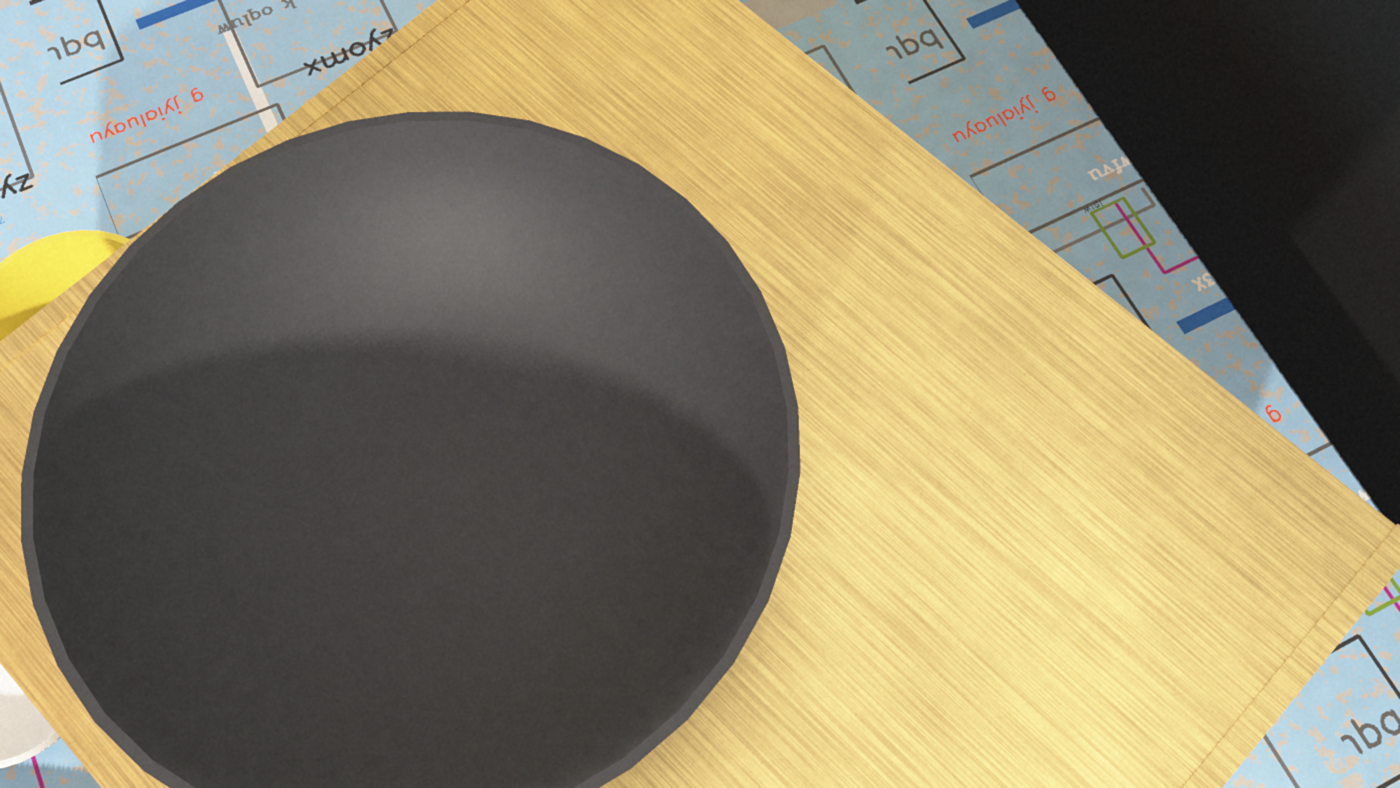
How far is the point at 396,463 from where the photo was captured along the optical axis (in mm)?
396

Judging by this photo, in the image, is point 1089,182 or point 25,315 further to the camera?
point 1089,182

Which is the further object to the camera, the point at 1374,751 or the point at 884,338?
the point at 1374,751

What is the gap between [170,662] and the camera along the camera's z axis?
345 millimetres

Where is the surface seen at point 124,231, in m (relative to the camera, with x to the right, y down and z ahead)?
(-0.304, -0.086, 0.694)

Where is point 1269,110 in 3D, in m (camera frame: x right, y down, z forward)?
(0.316, -0.157, 0.730)

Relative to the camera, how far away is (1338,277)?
2.418ft

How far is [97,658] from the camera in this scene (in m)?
0.326

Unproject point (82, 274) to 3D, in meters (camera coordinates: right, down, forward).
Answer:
(-0.282, -0.055, 0.601)

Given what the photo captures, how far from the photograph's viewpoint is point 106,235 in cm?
57.9

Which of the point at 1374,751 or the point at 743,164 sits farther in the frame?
the point at 1374,751

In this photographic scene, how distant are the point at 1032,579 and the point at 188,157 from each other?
52.7 cm

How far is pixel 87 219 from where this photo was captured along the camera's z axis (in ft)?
2.286

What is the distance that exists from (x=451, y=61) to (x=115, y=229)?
330 millimetres

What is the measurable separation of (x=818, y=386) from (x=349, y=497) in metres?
0.146

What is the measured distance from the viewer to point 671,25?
458 millimetres

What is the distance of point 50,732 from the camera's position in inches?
23.16

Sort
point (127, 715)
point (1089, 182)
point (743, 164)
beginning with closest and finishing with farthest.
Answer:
1. point (127, 715)
2. point (743, 164)
3. point (1089, 182)

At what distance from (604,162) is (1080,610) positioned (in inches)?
7.41

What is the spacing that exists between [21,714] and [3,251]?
245mm

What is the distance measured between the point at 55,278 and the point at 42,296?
0.011 metres

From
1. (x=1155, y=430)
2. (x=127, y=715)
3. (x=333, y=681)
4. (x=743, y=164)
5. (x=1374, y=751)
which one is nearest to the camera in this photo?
(x=127, y=715)

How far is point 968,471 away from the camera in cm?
39.8
